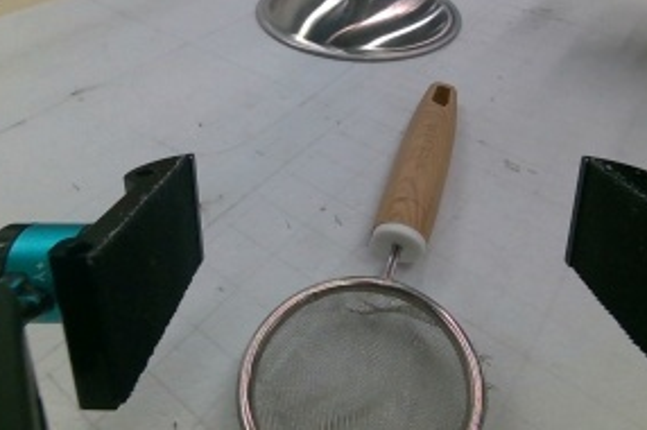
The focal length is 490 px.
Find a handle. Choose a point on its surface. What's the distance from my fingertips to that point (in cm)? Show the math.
Where the fingertips would meet: at (379, 191), depth ≈ 11.4 cm
Handle: at (421, 164), depth ≈ 20.8 cm
Forward = object depth - fingertip depth = 20.8 - 11.4 = 9.4 cm
Right of the fingertips ≈ 2.6 cm
Down from the fingertips ≈ -0.5 cm
Distance = sqrt(forward^2 + right^2 + down^2) = sqrt(9.4^2 + 2.6^2 + (-0.5)^2) = 9.8 cm
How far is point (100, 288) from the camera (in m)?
0.066
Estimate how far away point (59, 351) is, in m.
0.156
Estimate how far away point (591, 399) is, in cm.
15.3
